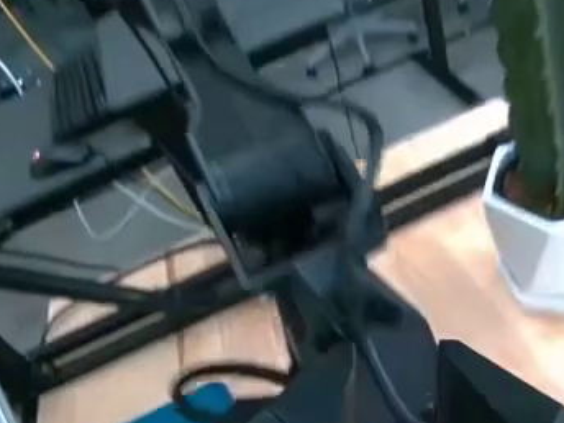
To center on the potted cactus, the arm must translate right.
In this image, the depth of the potted cactus is roughly 0.41m.
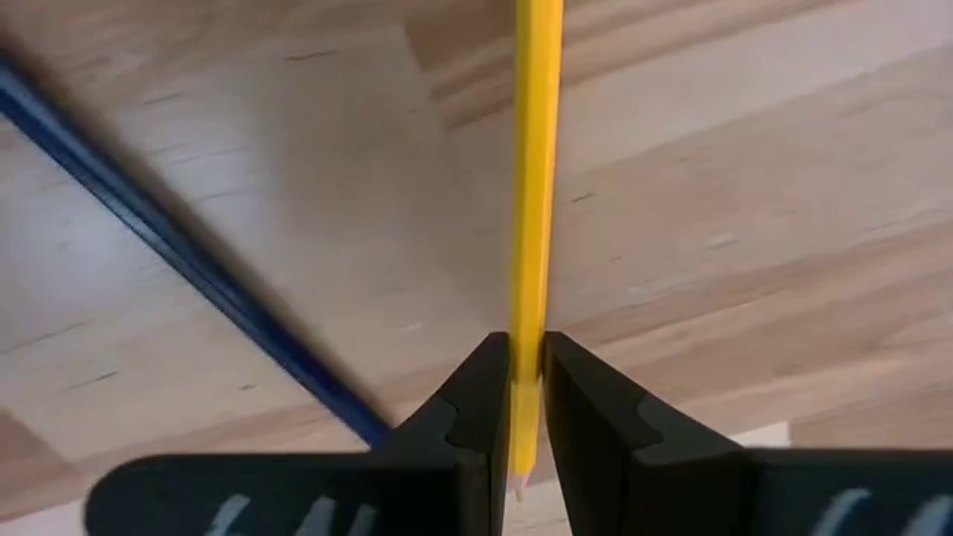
In this image, the depth of the yellow pencil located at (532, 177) is roughly 0.09m.
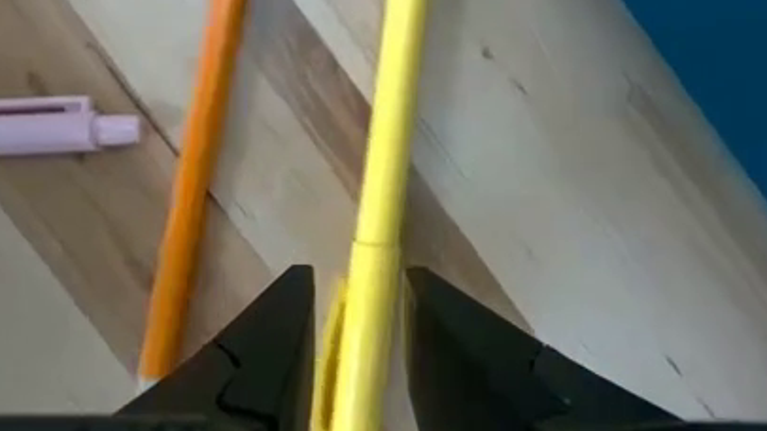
In this image, the depth of the orange pencil located at (214, 110) is roughly 0.15m.
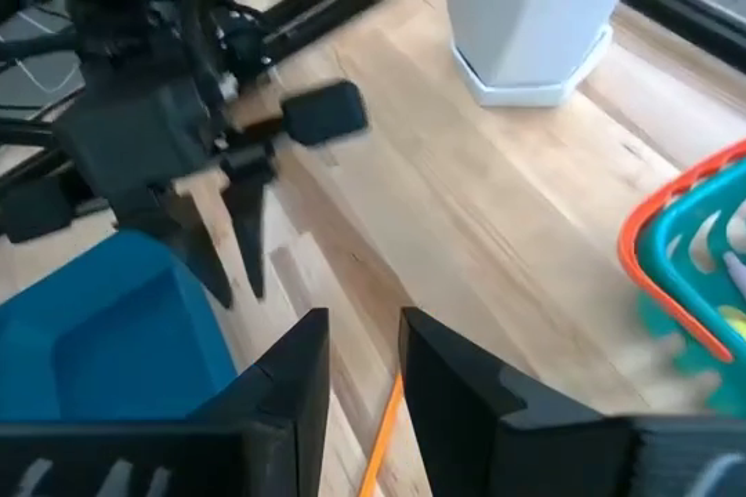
In this image, the depth of the basket located at (705, 262) is roughly 0.30m.
